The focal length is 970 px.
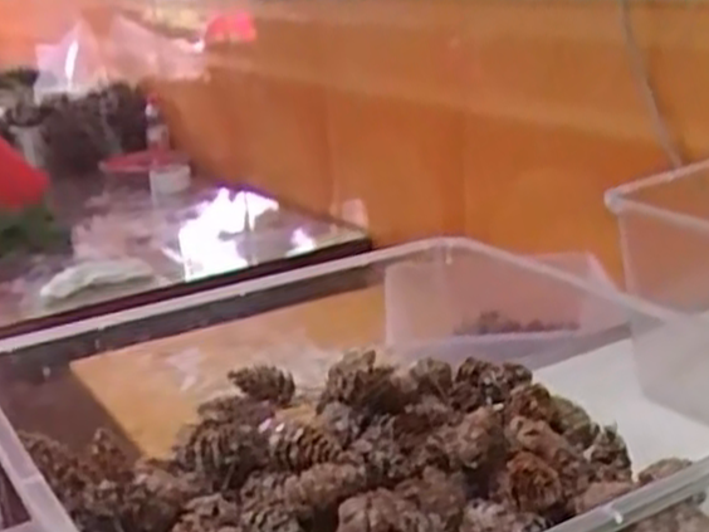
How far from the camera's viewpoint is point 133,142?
275.3 centimetres

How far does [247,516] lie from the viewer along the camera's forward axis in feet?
1.405

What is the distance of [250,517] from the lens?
42.8 centimetres

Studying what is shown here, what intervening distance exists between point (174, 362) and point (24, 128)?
1164mm

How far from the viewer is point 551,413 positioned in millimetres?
492

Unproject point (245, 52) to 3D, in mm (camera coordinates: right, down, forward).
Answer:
(-225, -447, 2102)

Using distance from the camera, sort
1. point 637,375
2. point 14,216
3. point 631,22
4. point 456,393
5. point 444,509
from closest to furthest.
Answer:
1. point 444,509
2. point 456,393
3. point 637,375
4. point 631,22
5. point 14,216

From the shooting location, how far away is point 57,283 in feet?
5.670

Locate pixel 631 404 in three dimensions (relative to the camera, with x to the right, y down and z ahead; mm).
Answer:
(206, 103, 706)

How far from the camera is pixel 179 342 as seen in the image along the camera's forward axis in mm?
1625

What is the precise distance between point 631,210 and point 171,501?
0.381 meters

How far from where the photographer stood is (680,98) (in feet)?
3.830

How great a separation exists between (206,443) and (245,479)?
0.026 metres

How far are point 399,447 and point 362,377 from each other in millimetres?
42

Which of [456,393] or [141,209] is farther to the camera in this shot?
[141,209]

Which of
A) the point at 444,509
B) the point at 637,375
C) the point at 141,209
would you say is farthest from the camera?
the point at 141,209

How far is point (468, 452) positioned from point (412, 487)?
36 mm

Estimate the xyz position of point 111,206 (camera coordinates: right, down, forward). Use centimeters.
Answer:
(-57.7, -13.8, 238.4)

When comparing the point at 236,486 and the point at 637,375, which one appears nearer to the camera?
the point at 236,486

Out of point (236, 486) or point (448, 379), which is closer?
point (236, 486)

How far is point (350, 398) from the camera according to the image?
0.519 meters

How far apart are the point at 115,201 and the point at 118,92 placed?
30.4 cm

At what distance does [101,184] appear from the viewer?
2.362m
